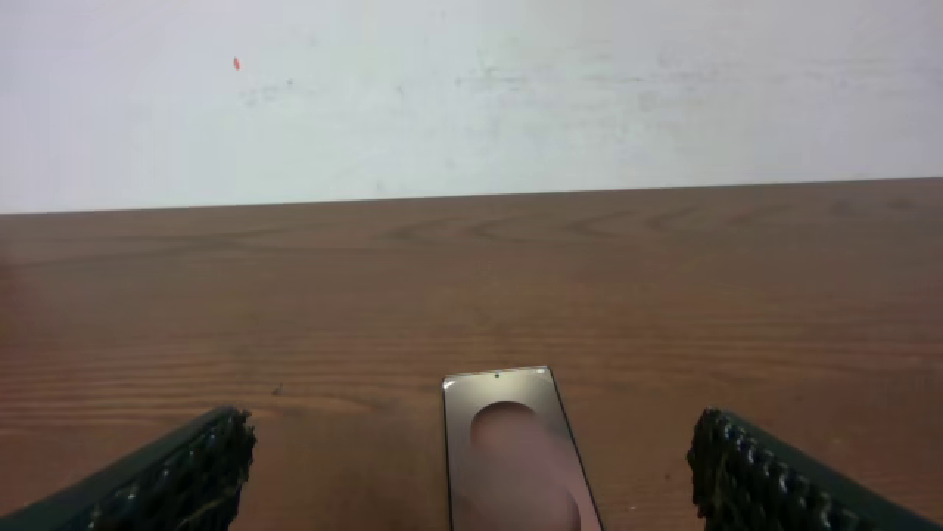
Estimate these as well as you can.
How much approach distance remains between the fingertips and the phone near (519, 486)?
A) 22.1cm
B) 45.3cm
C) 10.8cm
C
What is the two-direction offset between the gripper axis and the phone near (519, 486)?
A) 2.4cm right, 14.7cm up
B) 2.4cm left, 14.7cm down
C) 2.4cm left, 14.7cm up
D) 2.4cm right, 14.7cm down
D
